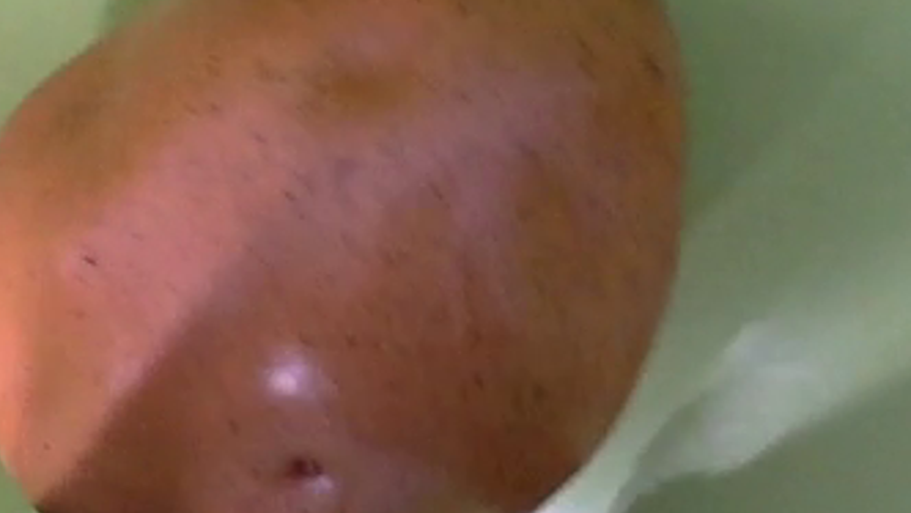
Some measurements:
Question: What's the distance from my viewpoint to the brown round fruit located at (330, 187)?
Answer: 101 millimeters

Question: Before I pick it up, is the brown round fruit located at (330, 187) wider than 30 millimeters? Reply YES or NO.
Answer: YES

